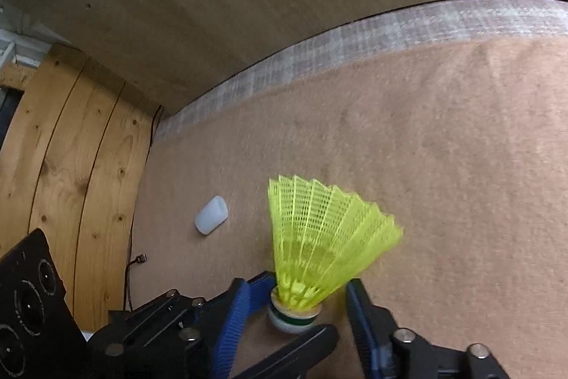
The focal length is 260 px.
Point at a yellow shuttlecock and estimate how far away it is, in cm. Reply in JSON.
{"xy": [328, 235], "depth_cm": 11.7}
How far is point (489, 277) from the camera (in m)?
0.089
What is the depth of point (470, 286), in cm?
9.4
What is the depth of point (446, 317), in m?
0.097
